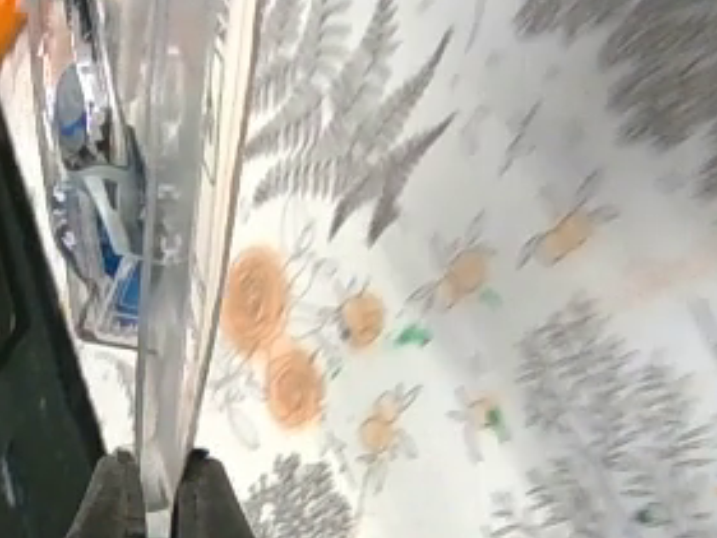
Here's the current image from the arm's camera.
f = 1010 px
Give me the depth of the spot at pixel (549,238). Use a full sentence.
The estimated depth of the spot at pixel (549,238) from the camera is 296 mm.
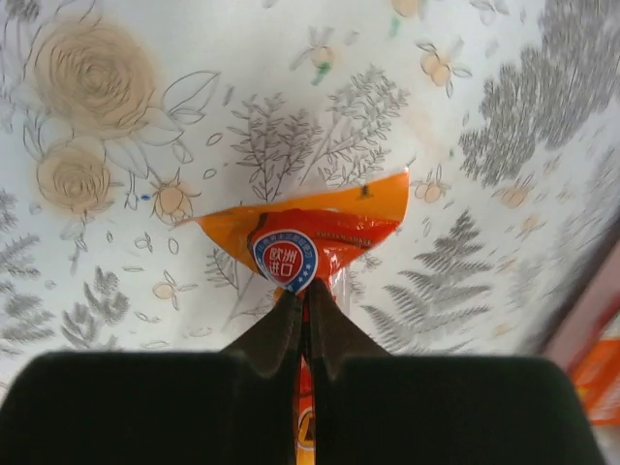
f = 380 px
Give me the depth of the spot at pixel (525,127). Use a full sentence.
The estimated depth of the spot at pixel (525,127) from the camera is 204 mm.
